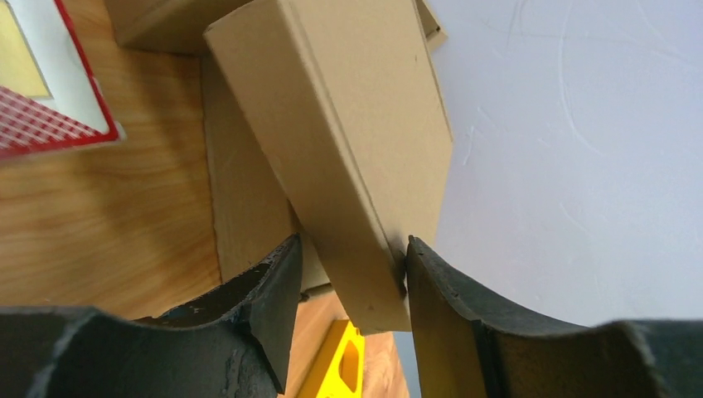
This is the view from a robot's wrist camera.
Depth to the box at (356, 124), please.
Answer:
about 126 millimeters
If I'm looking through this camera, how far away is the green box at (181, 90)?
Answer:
not visible
